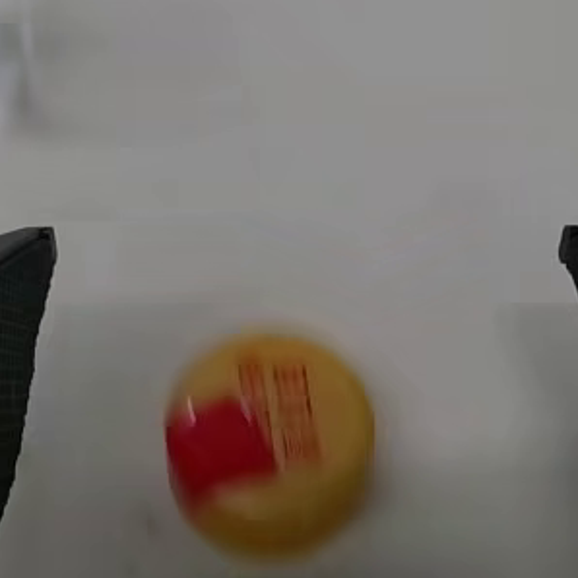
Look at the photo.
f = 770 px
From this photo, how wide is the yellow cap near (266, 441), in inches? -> 1.1 inches
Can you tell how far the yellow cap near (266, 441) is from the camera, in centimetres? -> 10.4 centimetres
